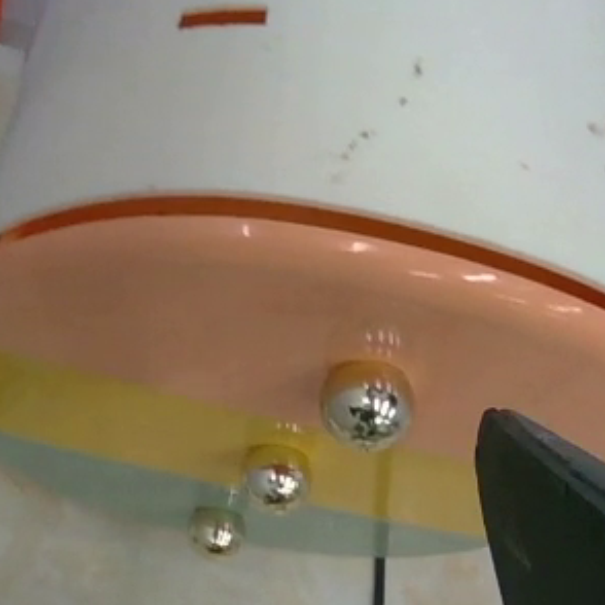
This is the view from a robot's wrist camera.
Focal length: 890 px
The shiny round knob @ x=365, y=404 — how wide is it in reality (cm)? Around 2.2cm
